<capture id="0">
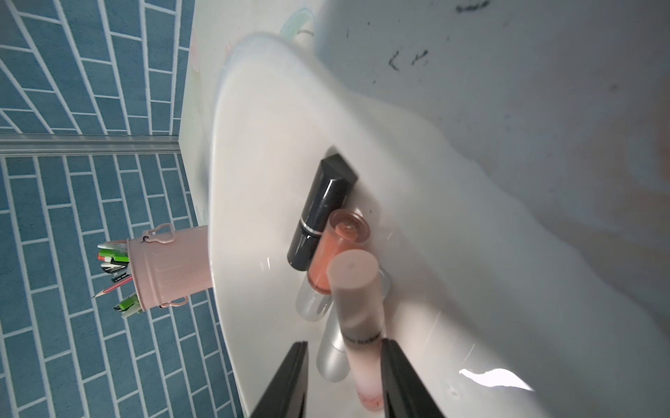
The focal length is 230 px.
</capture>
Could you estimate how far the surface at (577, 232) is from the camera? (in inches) 2.6 inches.
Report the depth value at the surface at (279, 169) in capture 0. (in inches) 4.8 inches.
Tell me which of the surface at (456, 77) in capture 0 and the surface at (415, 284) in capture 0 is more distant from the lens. The surface at (415, 284) in capture 0.
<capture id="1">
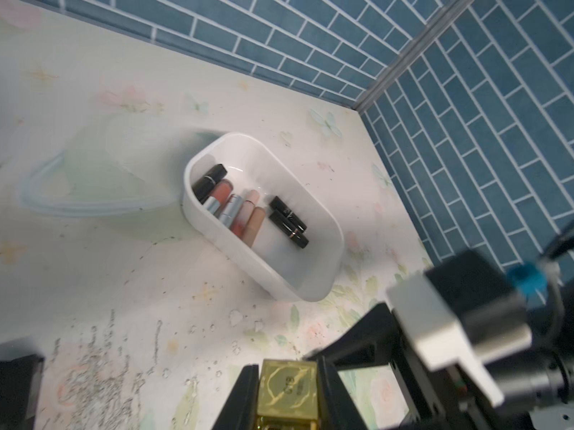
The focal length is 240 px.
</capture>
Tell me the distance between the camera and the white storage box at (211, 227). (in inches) 11.9 inches.
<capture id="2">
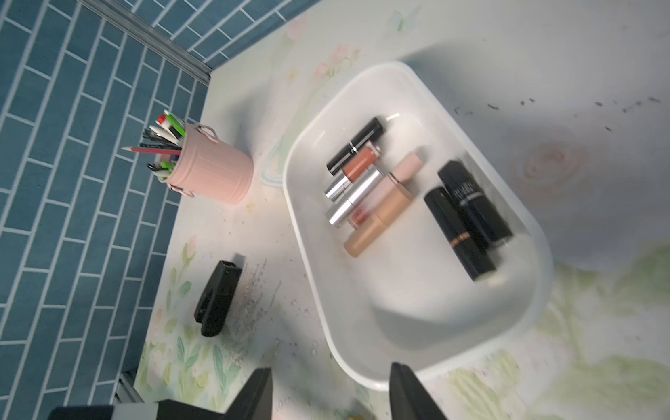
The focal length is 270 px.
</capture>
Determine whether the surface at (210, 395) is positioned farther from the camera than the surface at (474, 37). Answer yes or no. Yes.
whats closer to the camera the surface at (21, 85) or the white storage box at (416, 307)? The white storage box at (416, 307).
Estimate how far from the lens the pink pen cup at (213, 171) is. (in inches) 16.5 inches.
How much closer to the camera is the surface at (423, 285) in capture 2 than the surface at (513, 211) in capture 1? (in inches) 12.8 inches.
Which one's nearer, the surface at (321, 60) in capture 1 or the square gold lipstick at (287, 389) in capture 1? The square gold lipstick at (287, 389) in capture 1.
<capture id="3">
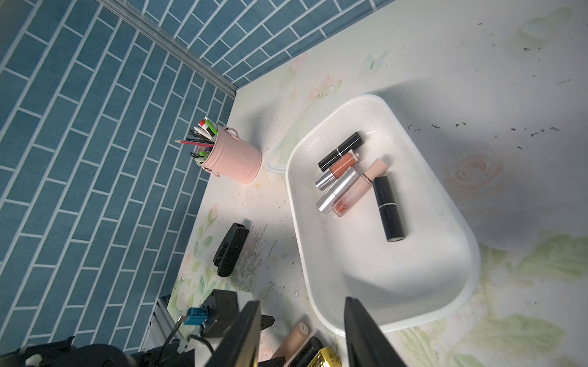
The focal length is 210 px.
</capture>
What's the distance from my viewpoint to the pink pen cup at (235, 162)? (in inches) 18.2 inches.
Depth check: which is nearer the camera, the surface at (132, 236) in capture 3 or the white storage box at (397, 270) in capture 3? The white storage box at (397, 270) in capture 3.
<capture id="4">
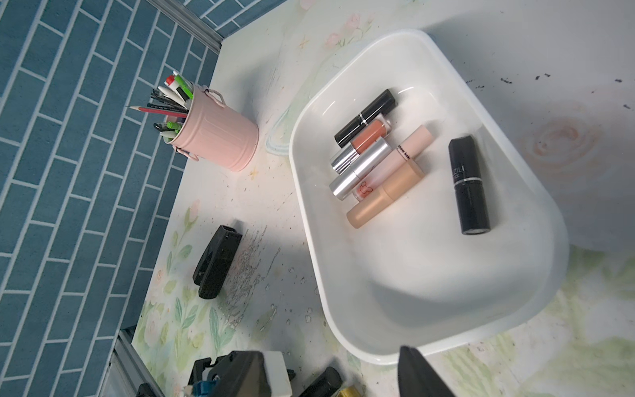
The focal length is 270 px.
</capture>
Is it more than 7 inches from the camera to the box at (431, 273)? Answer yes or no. Yes.
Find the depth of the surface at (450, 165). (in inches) 9.7 inches.
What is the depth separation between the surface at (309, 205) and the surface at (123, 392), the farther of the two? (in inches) 11.2 inches.
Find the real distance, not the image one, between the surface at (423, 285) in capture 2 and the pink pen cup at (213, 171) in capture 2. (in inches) 13.5 inches.
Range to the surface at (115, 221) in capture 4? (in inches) 24.6 inches.
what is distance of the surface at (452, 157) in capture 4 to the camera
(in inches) 9.0 inches.
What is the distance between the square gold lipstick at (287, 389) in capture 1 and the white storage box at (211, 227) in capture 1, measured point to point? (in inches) 9.8 inches.
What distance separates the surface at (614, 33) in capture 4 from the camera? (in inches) 7.8 inches.
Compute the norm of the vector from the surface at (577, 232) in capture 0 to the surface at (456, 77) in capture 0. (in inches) 2.3 inches.
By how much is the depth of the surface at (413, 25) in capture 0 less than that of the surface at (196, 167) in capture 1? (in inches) 8.4 inches.
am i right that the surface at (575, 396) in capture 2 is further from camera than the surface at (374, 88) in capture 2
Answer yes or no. No.
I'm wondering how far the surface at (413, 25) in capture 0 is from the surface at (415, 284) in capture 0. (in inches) 4.0 inches.
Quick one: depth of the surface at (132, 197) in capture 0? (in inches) 22.8 inches.
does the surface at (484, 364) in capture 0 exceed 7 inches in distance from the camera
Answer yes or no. No.
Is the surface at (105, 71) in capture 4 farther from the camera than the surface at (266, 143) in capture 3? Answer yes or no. Yes.
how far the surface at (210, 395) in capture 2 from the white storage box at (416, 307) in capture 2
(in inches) 13.7 inches.
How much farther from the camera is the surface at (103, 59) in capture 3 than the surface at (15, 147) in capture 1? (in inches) 11.6 inches.
